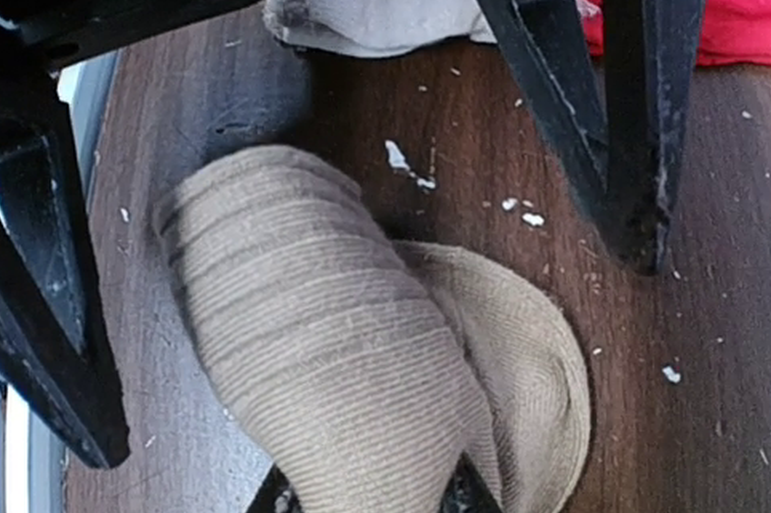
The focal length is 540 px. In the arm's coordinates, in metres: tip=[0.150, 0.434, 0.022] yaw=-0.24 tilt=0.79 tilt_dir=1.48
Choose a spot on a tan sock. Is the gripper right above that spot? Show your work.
Tan sock: at (328, 347)
Going straight down, the gripper lands at: (375, 474)
Gap right in the picture ≈ -0.001 m
Gap up in the picture ≈ 0.022 m
Picture right, in the arm's axes = (cos(yaw), sin(yaw)) = (cos(-0.24), sin(-0.24)) = (0.971, -0.238)
Picture up, in the arm's axes = (-sin(yaw), cos(yaw)) = (0.238, 0.971)
Move = gap right · picture right + gap up · picture up = -0.001 · (0.971, -0.238) + 0.022 · (0.238, 0.971) = (0.004, 0.022) m
Target = tip + move = (0.150, 0.434) + (0.004, 0.022) = (0.154, 0.456) m
Distance to move = √(0.004² + 0.022²) = 0.022 m
Lined up (within 0.02 m)? 0.022 ≥ 0.02, so no
